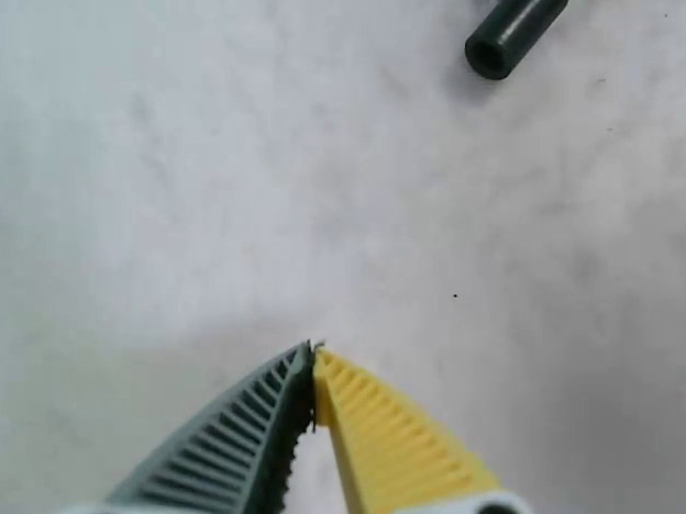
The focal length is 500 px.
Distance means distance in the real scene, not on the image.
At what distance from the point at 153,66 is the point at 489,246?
128mm

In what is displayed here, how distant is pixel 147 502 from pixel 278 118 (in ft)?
0.402

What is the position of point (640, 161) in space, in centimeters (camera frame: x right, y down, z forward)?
(9.6, -3.1, 16.1)

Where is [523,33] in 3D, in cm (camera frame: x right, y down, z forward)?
(5.7, -7.0, 15.7)

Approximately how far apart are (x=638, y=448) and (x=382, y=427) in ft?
0.284

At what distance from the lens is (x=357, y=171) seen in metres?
0.161

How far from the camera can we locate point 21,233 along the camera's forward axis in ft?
0.516

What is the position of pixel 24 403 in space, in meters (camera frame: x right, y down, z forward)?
(-0.092, 0.042, 0.144)

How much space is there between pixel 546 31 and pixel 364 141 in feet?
0.249

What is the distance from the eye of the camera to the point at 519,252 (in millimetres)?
154

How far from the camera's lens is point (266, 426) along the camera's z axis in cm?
9.8

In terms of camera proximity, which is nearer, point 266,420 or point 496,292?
point 266,420

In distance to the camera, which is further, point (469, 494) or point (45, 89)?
point (45, 89)

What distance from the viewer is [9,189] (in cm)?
16.1

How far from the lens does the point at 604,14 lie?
175 millimetres

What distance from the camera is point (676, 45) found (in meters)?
0.172

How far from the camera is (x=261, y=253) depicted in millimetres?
154

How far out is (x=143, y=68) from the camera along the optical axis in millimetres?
172

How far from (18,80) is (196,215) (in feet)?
0.269

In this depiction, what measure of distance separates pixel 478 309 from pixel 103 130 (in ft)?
0.441
